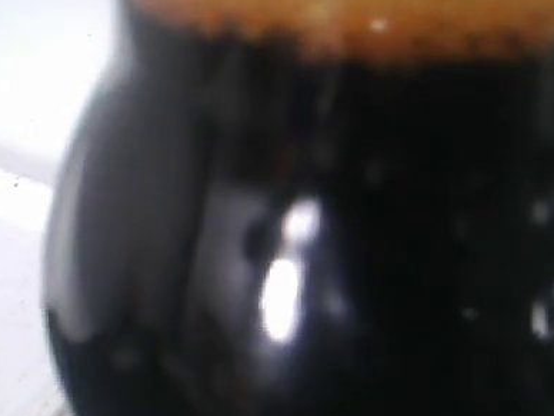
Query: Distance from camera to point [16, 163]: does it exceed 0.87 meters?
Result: no
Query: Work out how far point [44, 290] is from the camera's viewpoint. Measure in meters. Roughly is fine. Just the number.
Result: 0.28
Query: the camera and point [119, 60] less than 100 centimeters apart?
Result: yes
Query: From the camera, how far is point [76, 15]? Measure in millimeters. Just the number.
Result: 496
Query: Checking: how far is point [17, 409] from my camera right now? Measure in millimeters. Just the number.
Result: 242
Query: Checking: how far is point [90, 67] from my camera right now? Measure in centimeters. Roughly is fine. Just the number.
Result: 43
